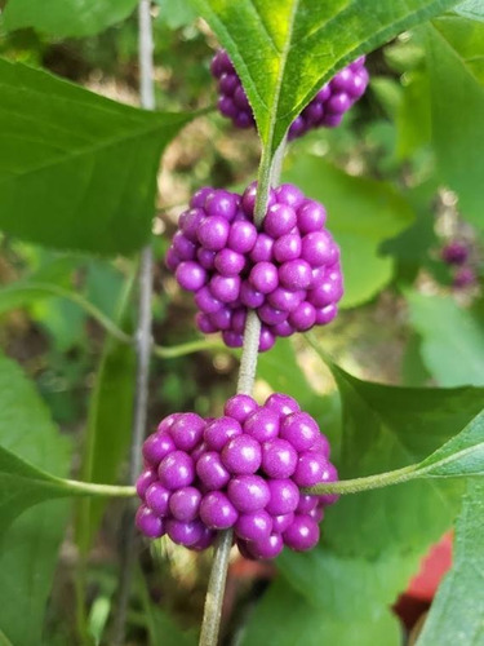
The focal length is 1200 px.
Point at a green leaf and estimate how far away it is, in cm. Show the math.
Pixel: (109, 423)
Endpoints: (85, 552), (129, 283)
Size in the image = sqrt((129 - 85)^2 + (552 - 283)^2) = 273 px
Real size ≈ 5.9 cm
Distance from the camera = focal length * real size / size in the image = 1200 * 5.9 / 273 = 25.9 cm
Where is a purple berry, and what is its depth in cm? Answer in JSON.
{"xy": [248, 492], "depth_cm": 16.0}
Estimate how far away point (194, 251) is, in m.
0.182
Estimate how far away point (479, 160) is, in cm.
22.5
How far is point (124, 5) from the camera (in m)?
0.215
